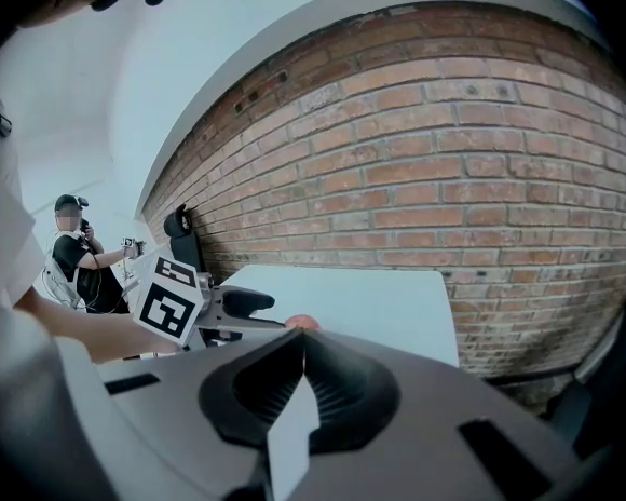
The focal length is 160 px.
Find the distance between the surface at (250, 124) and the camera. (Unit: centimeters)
43.9
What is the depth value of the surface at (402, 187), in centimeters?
35.6
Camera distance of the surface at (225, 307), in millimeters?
214
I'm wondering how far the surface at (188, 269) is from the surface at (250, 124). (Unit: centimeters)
50.4
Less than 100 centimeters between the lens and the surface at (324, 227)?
yes
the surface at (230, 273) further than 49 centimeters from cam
yes
